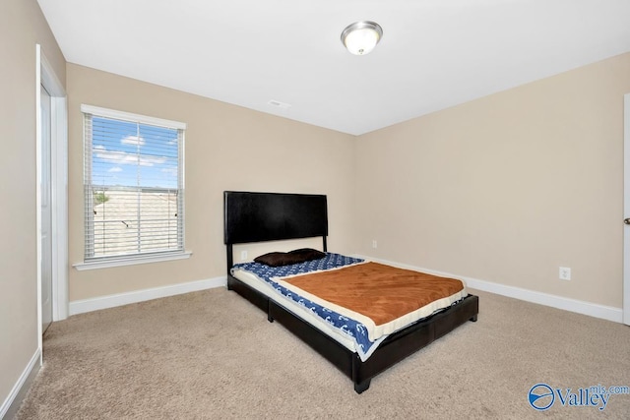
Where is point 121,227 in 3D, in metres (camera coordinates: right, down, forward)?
(-2.04, 0.19, 2.83)

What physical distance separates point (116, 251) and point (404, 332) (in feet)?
9.46

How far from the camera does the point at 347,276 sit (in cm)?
268

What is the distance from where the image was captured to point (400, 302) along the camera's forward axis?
1.93m

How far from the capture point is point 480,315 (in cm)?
259

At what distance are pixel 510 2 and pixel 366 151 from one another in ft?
10.2

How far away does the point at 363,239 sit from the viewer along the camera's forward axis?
16.2 feet

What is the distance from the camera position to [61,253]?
2.47m

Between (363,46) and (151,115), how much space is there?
2.37 metres

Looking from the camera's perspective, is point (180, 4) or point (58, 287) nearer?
point (180, 4)

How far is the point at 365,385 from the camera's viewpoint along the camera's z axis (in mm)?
1549

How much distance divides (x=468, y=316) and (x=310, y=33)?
2726mm

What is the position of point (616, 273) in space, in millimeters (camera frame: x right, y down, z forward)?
(2760, 585, 2455)

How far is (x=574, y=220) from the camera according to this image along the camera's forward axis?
105 inches

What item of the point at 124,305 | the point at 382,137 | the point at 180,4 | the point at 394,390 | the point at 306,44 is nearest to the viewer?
the point at 394,390

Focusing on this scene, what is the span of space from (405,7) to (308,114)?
7.37 ft

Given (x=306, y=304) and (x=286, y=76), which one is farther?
(x=286, y=76)

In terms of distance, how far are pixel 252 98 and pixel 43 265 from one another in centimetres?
265

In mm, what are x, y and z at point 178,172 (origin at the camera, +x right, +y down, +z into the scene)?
(-1610, -442, 3170)

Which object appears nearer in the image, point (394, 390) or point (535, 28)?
point (394, 390)

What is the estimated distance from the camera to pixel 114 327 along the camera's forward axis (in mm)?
2314

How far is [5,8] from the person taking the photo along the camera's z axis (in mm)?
1384

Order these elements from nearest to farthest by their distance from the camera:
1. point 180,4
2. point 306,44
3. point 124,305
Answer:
point 180,4 < point 306,44 < point 124,305
